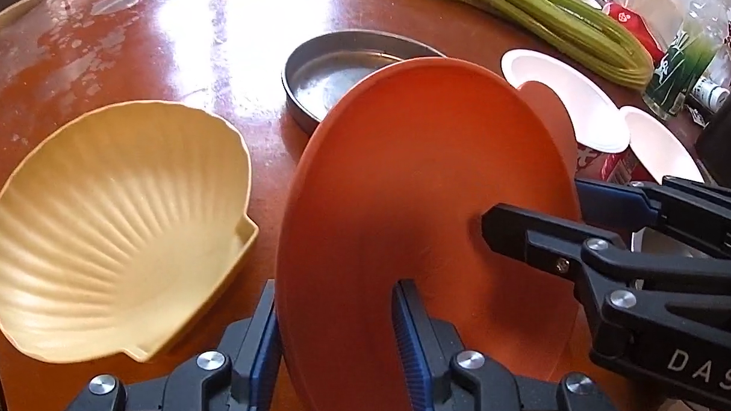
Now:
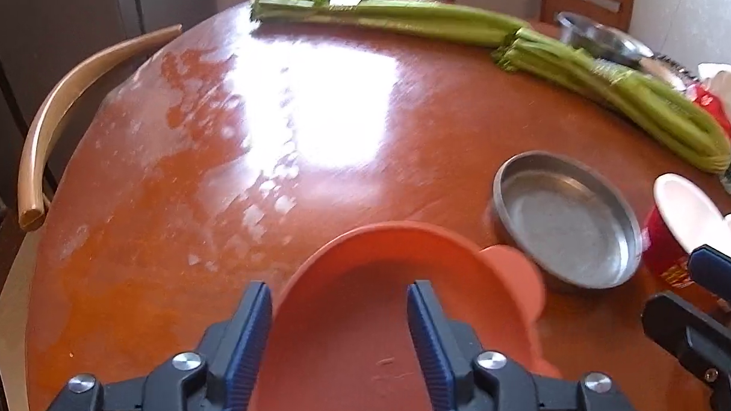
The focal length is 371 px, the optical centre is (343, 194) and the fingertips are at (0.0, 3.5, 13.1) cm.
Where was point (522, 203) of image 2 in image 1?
[329, 78]
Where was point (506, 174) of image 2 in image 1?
[313, 56]
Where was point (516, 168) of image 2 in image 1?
[329, 46]
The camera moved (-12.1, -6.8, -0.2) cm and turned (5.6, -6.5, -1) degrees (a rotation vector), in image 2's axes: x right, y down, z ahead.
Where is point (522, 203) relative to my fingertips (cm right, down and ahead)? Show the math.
Same point in image 1: (329, 78)
Lens distortion: too large to triangulate
Estimated depth ≈ 27.4 cm
Right of the camera ≈ 14.5 cm
Down from the camera ≈ 0.8 cm
Offset = (right, down, depth) - fingertips = (14.5, 0.8, 27.4) - (0.0, 3.5, 13.1) = (14.5, -2.7, 14.3) cm
If I closed now, would that point be between the fingertips? no
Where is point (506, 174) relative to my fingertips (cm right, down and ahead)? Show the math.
Same point in image 1: (313, 56)
Lens distortion: too large to triangulate
Estimated depth ≈ 27.8 cm
Right of the camera ≈ 13.1 cm
Down from the camera ≈ -1.6 cm
Offset = (right, down, depth) - fingertips = (13.1, -1.6, 27.8) - (0.0, 3.5, 13.1) = (13.1, -5.1, 14.7) cm
If I closed now, would that point be between the fingertips? no
